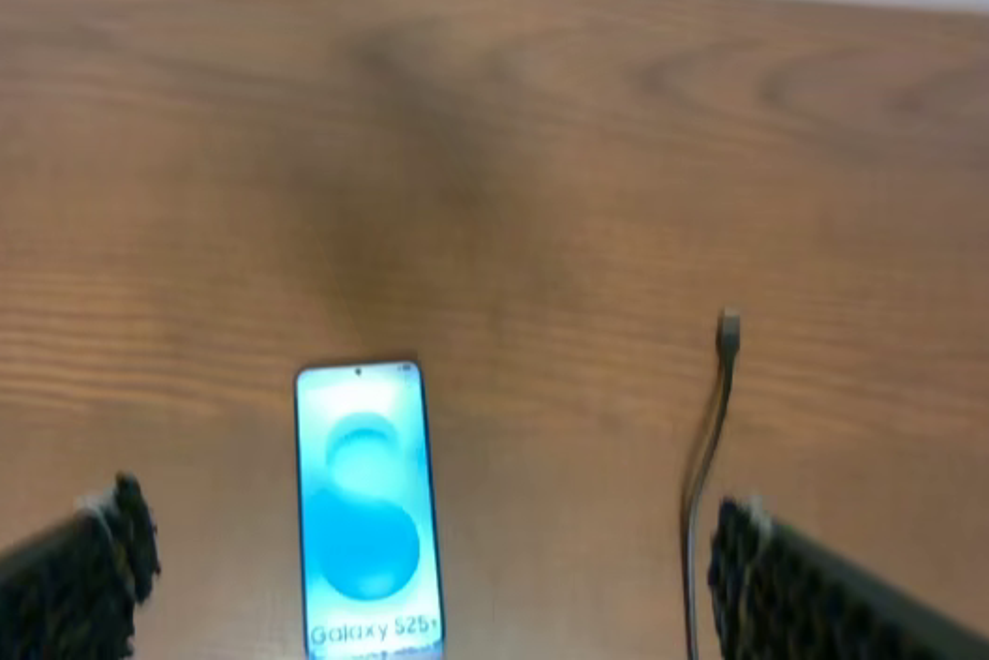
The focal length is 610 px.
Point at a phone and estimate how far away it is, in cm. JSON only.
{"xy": [364, 469], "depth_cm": 33.8}
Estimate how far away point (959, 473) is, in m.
0.376
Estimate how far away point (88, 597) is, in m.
0.083
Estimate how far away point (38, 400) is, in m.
0.342
